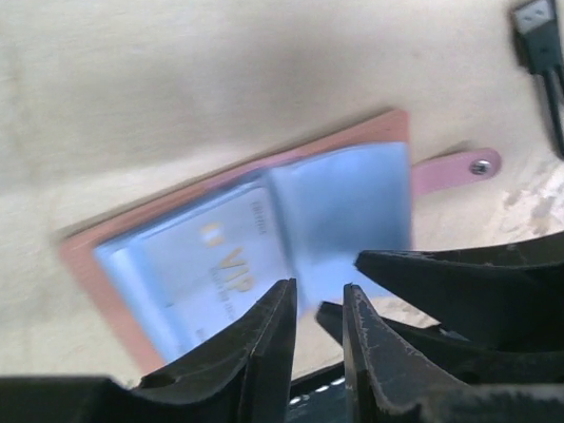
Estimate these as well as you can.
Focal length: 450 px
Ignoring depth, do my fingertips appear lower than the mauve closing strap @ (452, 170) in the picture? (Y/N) Y
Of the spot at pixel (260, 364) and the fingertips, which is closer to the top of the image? the fingertips
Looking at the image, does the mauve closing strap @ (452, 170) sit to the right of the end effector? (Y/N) Y
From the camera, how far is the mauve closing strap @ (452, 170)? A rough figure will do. ~26 centimetres
